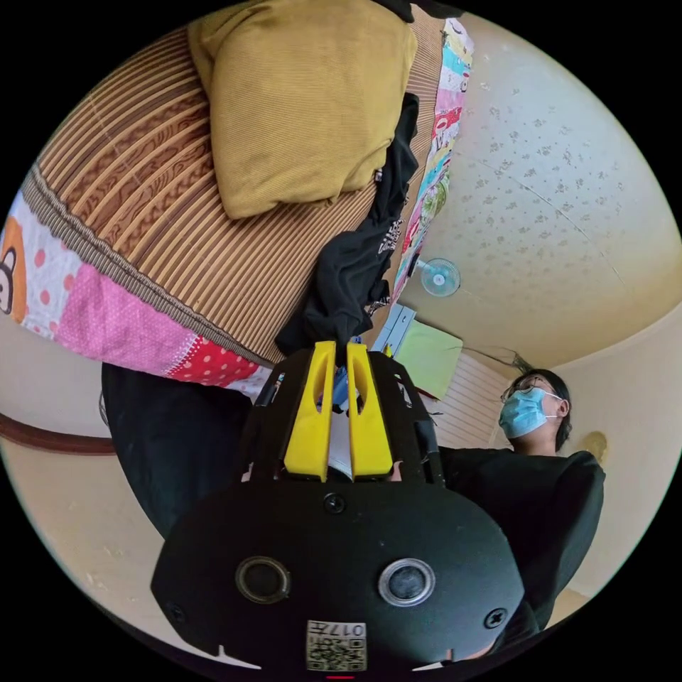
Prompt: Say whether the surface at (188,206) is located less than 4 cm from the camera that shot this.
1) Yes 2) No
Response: 2

